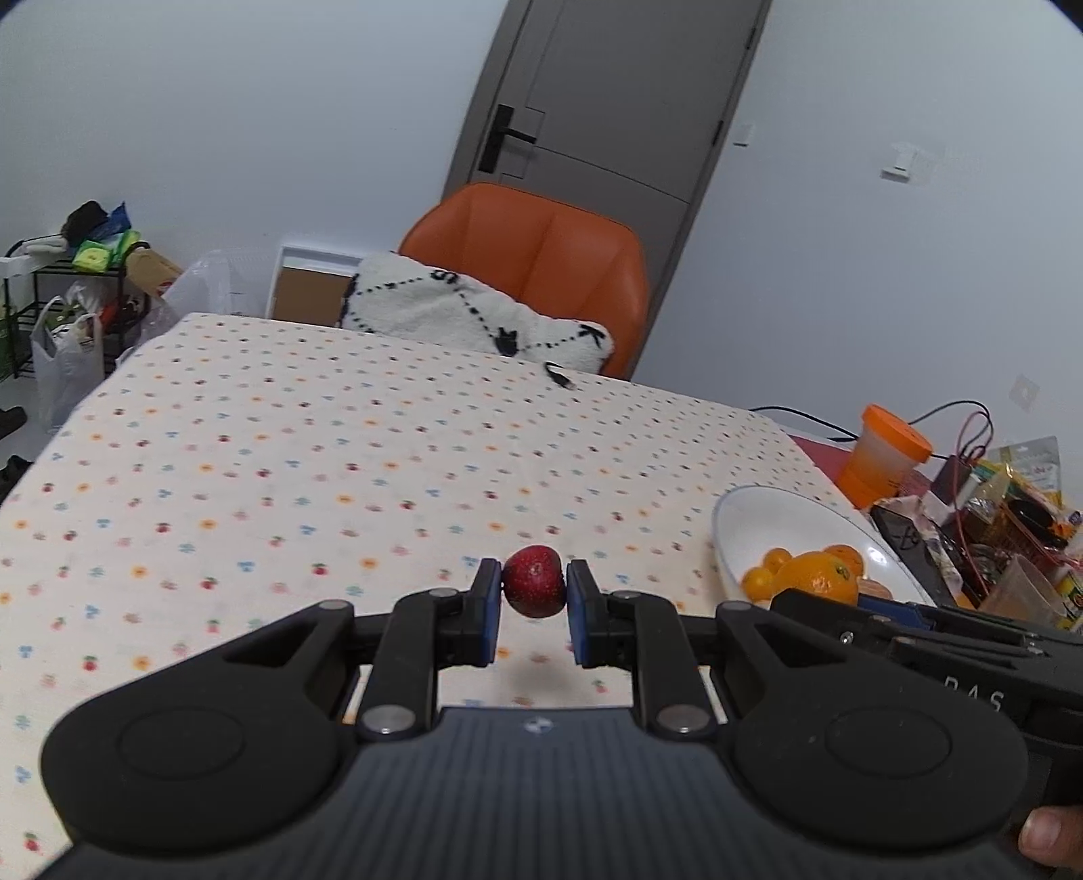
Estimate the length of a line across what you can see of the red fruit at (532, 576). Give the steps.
Actual size ≈ 2.3 cm
Edge pixels: (527, 546), (539, 617)
Size in pixels = √((539 − 527)² + (617 − 546)²) = 72 px
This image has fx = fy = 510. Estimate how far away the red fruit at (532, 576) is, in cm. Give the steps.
Depth = focal length × actual size ÷ size in pixels = 510 × 2.3 ÷ 72 = 16.3 cm
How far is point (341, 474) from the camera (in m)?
0.29
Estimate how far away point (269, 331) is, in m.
0.42
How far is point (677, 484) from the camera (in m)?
0.41
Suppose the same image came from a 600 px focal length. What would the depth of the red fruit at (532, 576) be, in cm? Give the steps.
Depth = focal length × actual size ÷ size in pixels = 600 × 2.3 ÷ 72 = 19.2 cm
